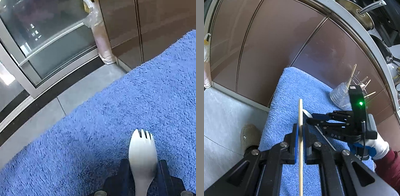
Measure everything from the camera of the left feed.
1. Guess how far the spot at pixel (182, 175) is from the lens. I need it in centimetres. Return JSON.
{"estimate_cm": 10.1}
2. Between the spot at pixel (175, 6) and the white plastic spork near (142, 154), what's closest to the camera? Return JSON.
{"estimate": "white plastic spork near (142, 154)"}
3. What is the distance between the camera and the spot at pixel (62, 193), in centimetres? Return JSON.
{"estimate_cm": 12.8}
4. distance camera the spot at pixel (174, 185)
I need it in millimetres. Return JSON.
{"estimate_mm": 72}
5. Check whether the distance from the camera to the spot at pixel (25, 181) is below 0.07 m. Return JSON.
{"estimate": false}
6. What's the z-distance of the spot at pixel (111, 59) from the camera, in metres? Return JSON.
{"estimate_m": 0.883}
